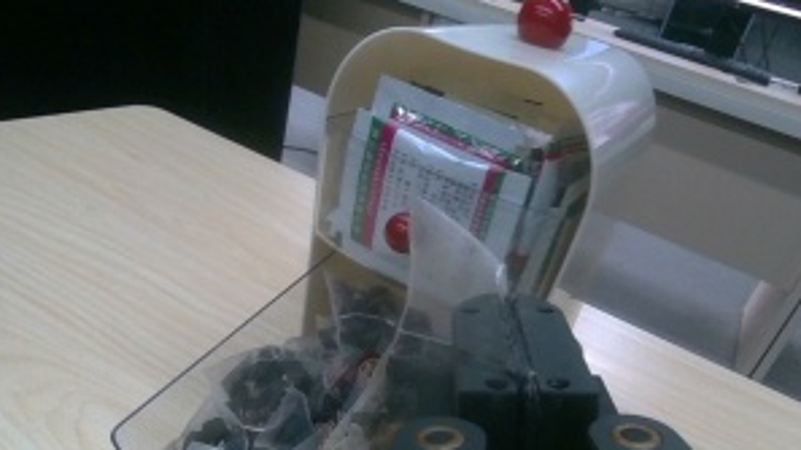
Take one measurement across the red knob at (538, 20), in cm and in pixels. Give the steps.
Real size ≈ 2.6 cm
Opposite edges: (516, 20), (573, 20)
Size in the image = 573 - 516 = 57 px
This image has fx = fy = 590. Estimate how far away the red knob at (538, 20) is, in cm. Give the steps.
Distance = focal length * real size / size in the image = 590 * 2.6 / 57 = 26.9 cm
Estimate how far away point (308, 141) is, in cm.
222.3
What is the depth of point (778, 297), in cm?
156.2
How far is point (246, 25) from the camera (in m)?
1.28
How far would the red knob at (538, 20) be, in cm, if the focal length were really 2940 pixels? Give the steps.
Distance = focal length * real size / size in the image = 2940 * 2.6 / 57 = 134.1 cm
